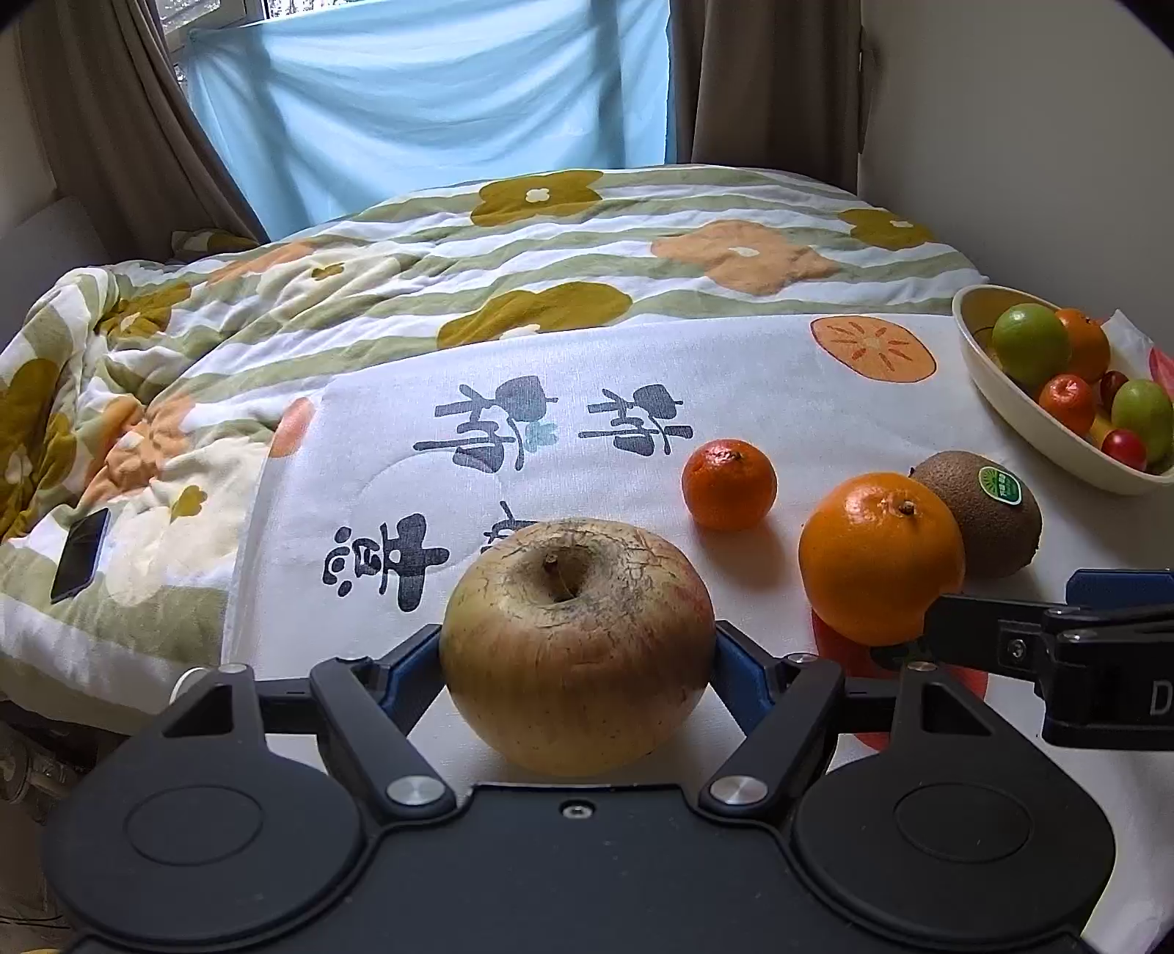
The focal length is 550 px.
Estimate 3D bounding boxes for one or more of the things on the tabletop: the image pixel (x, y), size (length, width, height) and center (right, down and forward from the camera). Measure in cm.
1. orange fruit: [728, 484]; [3.4, 2.5, 2.9]; [5.4, 0.7, 20.6] cm

